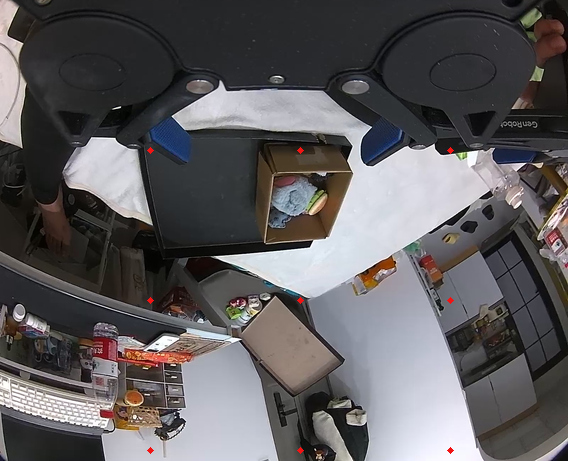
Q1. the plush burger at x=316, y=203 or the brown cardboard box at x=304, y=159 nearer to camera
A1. brown cardboard box

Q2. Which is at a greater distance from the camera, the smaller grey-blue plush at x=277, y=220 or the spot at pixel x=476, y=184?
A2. spot at pixel x=476, y=184

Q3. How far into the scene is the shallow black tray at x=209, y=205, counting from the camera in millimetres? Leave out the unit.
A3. 562

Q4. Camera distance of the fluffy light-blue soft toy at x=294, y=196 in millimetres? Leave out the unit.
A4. 504

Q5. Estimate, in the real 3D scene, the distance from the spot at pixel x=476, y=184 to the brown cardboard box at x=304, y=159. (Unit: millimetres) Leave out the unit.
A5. 707

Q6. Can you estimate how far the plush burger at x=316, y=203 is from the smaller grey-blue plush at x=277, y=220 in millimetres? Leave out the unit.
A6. 94

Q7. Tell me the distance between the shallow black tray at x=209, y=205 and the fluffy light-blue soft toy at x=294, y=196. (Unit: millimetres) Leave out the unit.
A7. 189

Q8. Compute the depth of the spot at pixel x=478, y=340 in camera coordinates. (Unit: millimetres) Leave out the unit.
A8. 2098

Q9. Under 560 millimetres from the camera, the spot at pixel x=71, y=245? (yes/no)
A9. no

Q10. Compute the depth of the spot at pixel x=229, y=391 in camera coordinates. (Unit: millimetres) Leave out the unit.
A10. 1004

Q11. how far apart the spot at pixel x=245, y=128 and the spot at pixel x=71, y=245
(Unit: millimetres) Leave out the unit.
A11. 761

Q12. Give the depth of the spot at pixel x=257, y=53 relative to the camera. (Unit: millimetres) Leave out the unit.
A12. 46

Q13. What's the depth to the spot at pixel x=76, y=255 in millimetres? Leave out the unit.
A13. 738

